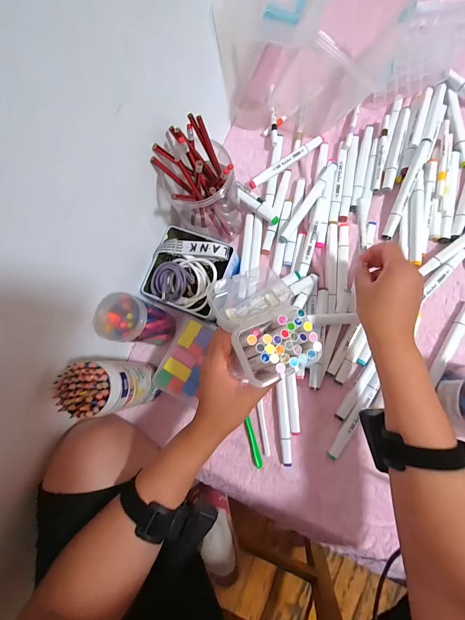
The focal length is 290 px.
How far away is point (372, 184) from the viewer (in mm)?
471

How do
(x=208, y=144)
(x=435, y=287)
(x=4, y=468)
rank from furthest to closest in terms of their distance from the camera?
(x=435, y=287), (x=208, y=144), (x=4, y=468)

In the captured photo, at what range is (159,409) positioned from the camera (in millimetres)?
477

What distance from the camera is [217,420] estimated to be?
0.332 m

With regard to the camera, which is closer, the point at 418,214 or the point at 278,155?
the point at 418,214

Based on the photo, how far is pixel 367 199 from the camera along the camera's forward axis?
471mm

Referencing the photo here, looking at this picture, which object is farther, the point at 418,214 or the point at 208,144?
the point at 418,214

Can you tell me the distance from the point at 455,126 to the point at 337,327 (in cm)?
37.7

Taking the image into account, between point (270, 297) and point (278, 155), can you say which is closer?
point (270, 297)

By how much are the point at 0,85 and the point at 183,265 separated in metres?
0.266

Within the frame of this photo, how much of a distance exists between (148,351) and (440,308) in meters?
0.463

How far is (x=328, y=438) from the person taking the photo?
426 mm

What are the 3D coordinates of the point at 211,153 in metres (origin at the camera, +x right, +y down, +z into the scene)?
(-0.029, -0.212, 0.396)

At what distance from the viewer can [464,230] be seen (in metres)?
0.444

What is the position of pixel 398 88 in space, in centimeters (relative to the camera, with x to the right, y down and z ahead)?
(27.0, -36.1, 47.6)

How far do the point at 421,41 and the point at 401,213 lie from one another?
0.815 ft

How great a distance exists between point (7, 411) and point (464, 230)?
641 millimetres

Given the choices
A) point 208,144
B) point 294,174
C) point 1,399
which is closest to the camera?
point 1,399

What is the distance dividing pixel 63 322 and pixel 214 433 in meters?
0.217

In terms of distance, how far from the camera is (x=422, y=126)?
46.4 centimetres

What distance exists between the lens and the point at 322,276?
46.4 cm

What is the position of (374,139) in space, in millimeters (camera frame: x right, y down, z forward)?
(236, -283, 487)

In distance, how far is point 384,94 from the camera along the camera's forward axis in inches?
19.42
